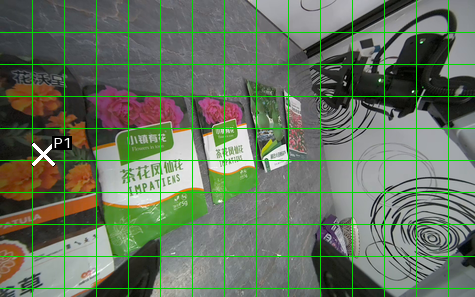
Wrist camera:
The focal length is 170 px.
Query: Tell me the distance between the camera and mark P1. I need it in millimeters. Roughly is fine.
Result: The distance from the camera to mark P1 comes out to 125 mm.
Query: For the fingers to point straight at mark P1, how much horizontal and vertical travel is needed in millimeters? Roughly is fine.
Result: In the plane perpendicular to the gripper's axis, the tool must move to align with mark P1 by 145 mm left and 29 mm up.
